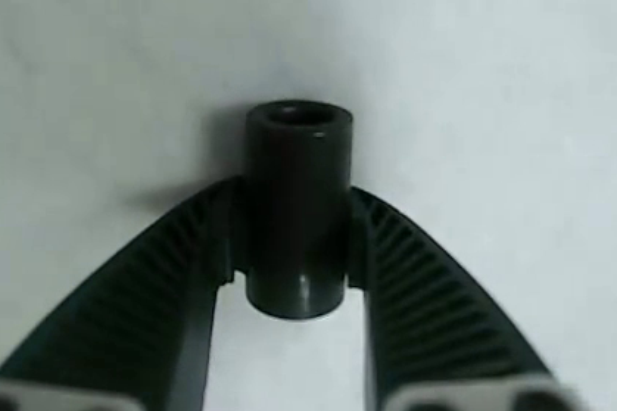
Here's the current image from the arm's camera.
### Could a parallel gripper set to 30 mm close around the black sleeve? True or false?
True

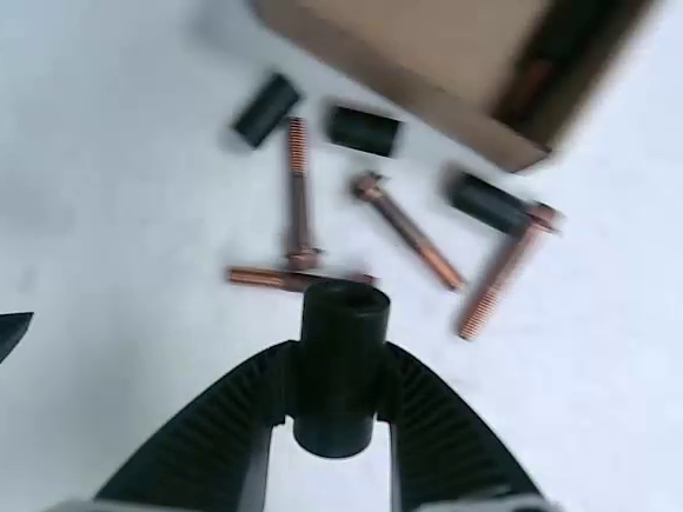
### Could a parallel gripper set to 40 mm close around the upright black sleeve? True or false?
True

